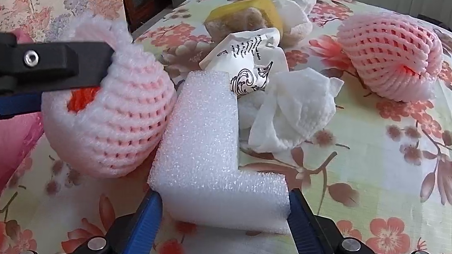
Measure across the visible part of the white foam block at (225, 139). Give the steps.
Actual span ≈ 7.4 cm
Edge pixels: (216, 226), (231, 92)
Span in the image = √((231 − 216)² + (226 − 92)²) = 135 px
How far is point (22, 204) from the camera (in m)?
0.161
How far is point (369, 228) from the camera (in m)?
0.130
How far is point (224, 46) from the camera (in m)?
0.182
